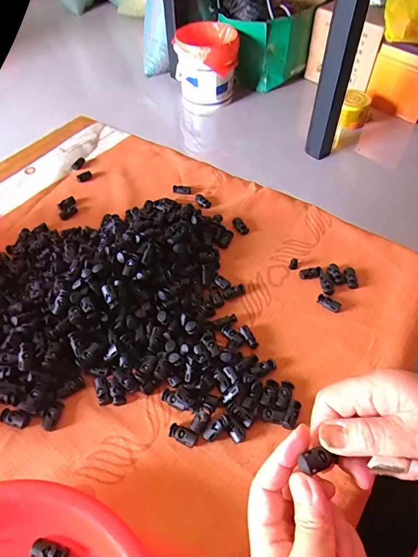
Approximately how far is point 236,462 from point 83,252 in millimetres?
288

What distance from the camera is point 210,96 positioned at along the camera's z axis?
1.59m

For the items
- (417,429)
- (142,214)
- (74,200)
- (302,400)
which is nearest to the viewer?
(417,429)

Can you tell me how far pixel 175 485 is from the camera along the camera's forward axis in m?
0.33

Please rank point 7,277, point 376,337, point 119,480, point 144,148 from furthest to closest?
point 144,148 → point 7,277 → point 376,337 → point 119,480

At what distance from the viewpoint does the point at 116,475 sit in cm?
33.9

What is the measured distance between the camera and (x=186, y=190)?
57.9cm

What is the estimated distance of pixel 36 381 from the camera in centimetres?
37.5

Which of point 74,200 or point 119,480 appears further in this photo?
point 74,200

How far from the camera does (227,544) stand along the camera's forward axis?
0.994 ft

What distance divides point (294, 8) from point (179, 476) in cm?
203.1

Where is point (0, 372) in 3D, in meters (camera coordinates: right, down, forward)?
(-0.208, 0.093, 0.378)

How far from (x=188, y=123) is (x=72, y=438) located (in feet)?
5.35

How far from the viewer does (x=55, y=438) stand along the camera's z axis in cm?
36.0

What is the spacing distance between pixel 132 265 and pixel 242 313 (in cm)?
13.8

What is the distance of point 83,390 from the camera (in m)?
0.39

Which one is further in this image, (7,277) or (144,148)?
(144,148)

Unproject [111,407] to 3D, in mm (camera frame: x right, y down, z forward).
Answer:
(-96, 127, 376)

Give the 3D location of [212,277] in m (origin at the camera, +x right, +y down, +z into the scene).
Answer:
(0.005, -0.002, 0.469)

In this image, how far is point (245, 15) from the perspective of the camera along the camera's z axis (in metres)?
1.49

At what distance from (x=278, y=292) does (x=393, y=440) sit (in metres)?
0.24

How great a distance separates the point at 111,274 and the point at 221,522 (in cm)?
27.0

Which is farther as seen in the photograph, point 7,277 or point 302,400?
point 7,277
